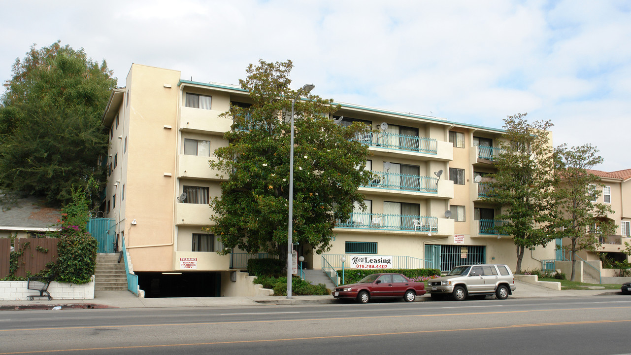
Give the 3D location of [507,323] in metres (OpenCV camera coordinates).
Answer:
(4.82, 3.66, 12.95)

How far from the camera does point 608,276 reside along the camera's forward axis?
120ft

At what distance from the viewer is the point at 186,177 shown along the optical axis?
89.6ft

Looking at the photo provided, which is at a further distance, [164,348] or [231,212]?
[231,212]

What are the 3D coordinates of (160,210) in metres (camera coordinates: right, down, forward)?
(-8.20, 1.74, 27.28)

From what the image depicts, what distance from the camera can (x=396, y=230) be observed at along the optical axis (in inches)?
1232

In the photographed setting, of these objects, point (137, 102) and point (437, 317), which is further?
point (137, 102)

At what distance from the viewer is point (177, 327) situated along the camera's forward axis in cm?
1148

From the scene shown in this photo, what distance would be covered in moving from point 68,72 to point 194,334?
34281 mm

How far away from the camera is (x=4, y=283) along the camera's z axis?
19500 millimetres

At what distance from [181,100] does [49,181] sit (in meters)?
10.9

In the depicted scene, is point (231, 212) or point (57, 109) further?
point (57, 109)

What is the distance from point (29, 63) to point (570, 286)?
44864mm

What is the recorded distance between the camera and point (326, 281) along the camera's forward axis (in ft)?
88.2

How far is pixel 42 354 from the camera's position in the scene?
26.8ft

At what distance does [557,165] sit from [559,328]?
23.7 metres

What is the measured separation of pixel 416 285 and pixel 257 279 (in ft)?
24.6

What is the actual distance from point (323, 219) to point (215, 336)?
1484cm

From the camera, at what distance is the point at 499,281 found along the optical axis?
2347 cm

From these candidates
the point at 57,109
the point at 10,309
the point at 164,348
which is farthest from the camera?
the point at 57,109

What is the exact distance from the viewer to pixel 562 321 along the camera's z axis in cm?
1347

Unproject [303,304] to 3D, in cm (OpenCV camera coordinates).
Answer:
(-48, 516, 2086)

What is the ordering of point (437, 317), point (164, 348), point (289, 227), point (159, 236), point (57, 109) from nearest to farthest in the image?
point (164, 348)
point (437, 317)
point (289, 227)
point (159, 236)
point (57, 109)
